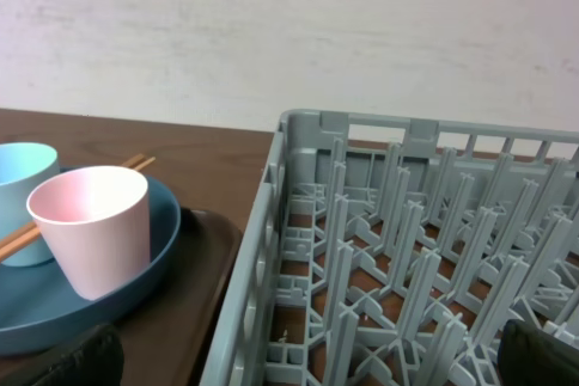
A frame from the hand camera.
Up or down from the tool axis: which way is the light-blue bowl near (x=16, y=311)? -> Down.
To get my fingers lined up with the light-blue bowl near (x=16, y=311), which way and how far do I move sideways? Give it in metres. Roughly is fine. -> Left by 0.21 metres.
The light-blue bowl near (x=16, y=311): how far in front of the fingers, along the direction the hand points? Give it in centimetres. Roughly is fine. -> About 15 centimetres.
